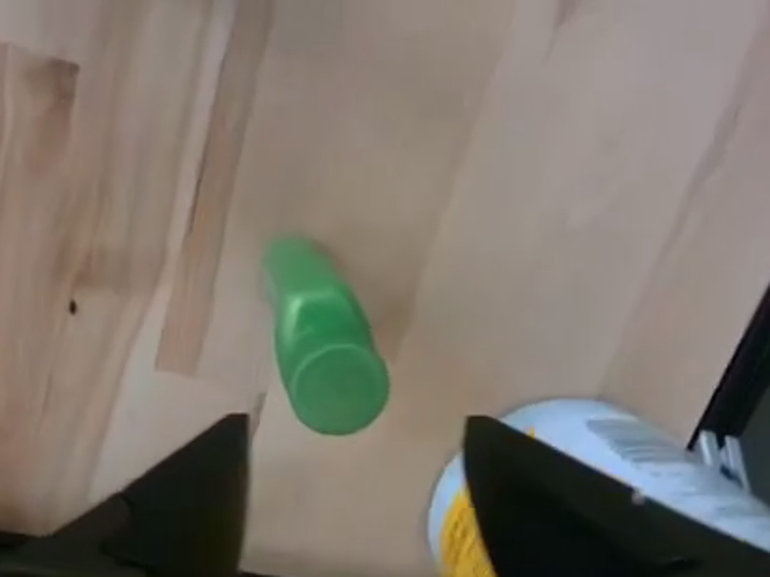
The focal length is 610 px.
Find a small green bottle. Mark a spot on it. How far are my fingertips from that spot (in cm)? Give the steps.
Where the fingertips would meet: pixel (355, 448), depth ≈ 11.0 cm
Small green bottle: pixel (320, 359), depth ≈ 13.1 cm
Forward = object depth − fingertip depth = 13.1 − 11.0 = 2.1 cm
Right of the fingertips ≈ -0.6 cm
Down from the fingertips ≈ -1.5 cm
Distance = √(forward² + right² + down²) = √(2.1² + (-0.6)² + (-1.5)²) = 2.6 cm
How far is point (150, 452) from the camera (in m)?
0.243
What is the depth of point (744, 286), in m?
0.249
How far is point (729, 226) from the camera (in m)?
0.239
